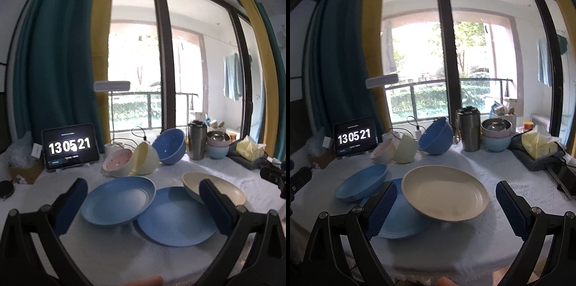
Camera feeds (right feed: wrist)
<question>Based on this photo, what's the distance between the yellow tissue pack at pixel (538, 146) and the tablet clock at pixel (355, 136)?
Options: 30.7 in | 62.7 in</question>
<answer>30.7 in</answer>
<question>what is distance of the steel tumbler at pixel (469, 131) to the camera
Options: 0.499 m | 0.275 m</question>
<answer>0.499 m</answer>
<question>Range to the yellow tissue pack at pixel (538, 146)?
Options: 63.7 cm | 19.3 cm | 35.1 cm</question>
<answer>35.1 cm</answer>
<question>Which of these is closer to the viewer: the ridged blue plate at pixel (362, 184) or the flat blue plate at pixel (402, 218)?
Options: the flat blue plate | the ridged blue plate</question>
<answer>the flat blue plate</answer>
